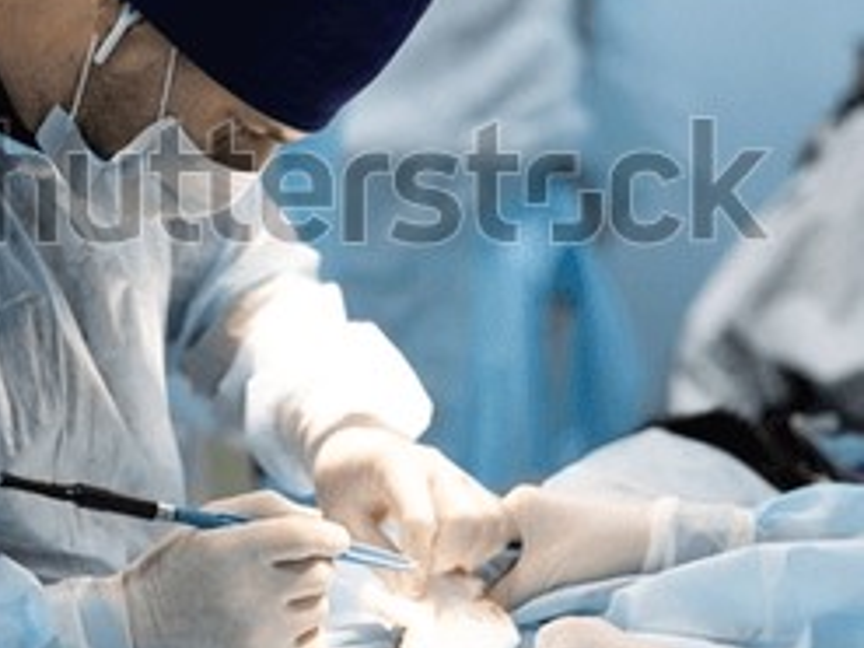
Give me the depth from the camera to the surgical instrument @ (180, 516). around 158.4 cm
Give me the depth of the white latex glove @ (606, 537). around 166.1 cm
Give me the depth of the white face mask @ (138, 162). around 160.2 cm
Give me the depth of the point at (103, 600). around 150.9 cm
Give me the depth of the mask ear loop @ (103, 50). around 154.8 cm
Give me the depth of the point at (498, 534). around 167.4 cm
